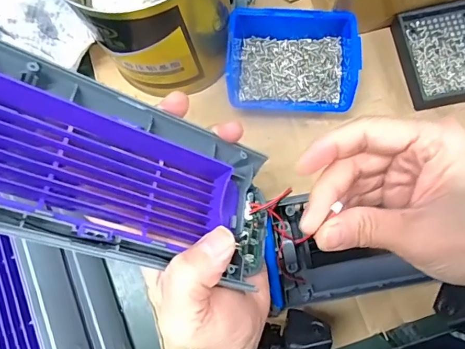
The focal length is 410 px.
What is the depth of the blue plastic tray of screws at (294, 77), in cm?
36.6
